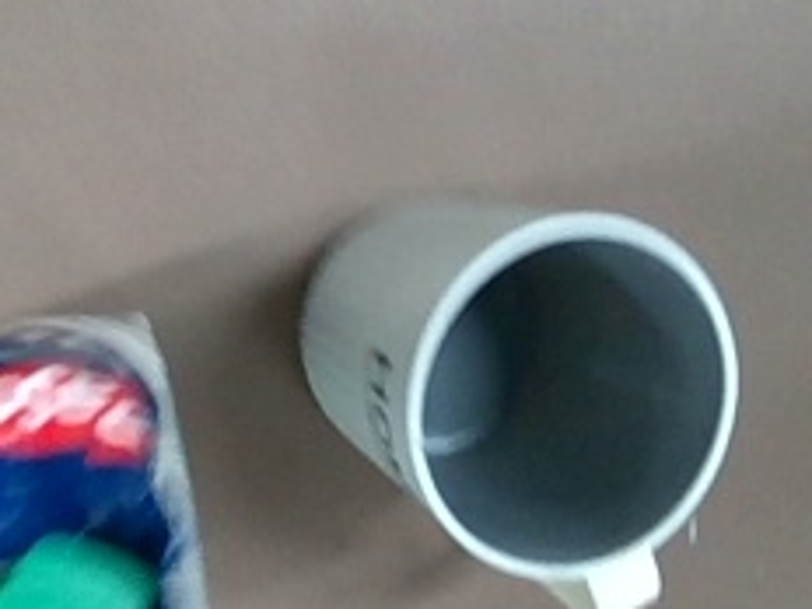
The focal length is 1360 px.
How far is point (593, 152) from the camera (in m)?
0.405
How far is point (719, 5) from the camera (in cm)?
40.9
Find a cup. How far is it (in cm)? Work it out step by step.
Position in the image: (530, 362)
Edges: (330, 254), (712, 480)
Span in the image = √((712 - 330)² + (480 - 254)²) = 444 px
True span ≈ 11.7 cm
Depth = focal length × true span / span in the image = 1360 × 11.7 / 444 = 35.8 cm
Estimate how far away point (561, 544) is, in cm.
32.6
